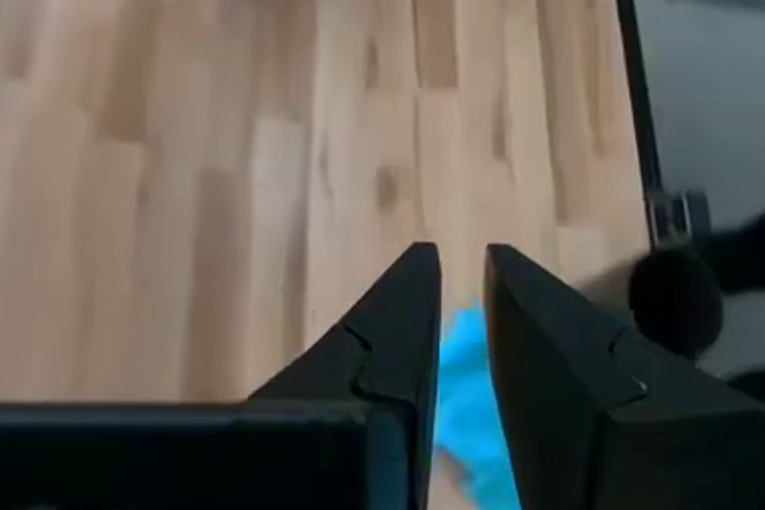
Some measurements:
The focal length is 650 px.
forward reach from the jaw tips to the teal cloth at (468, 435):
29.2cm
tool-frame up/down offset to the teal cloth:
down: 30.4cm
